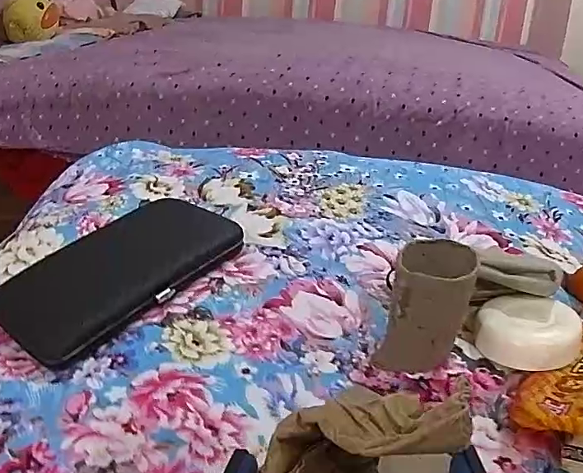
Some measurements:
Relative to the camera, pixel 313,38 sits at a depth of 160 centimetres.
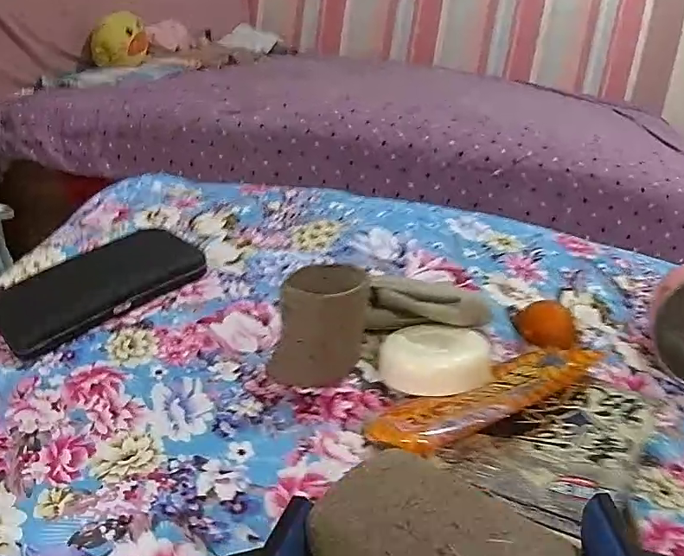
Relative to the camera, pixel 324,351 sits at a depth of 27 centimetres.
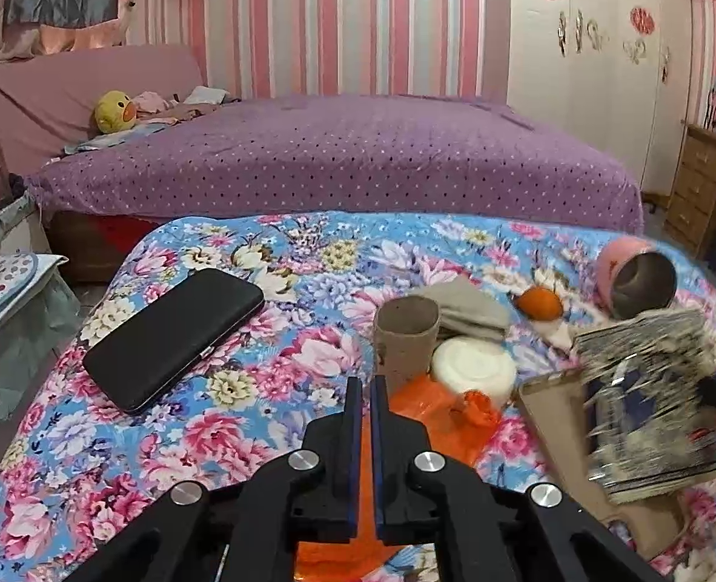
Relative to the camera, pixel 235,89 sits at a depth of 253 centimetres.
